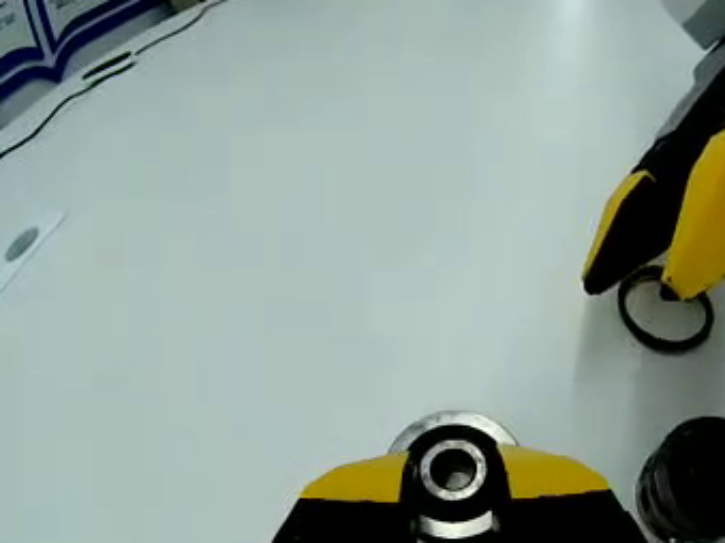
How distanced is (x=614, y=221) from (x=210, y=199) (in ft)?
0.78

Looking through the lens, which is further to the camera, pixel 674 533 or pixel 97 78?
pixel 97 78

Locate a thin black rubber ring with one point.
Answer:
[670,345]

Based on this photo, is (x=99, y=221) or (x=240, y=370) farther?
(x=99, y=221)

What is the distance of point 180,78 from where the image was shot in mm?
501

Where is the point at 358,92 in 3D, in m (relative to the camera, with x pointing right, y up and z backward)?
(-0.007, 0.146, -0.354)

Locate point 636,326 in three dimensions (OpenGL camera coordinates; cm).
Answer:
(10.7, -2.3, -15.6)

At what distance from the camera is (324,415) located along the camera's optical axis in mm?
163

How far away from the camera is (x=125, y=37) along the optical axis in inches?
72.51

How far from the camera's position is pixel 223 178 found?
0.972 feet

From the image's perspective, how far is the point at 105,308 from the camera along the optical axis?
0.23 metres

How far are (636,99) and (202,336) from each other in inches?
13.14

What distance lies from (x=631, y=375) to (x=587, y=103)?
22.5cm

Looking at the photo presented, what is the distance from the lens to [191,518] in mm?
141

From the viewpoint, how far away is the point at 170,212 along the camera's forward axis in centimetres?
28.0

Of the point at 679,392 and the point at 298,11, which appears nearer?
the point at 679,392

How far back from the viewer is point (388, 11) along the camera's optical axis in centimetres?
54.3

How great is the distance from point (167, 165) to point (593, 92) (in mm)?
338
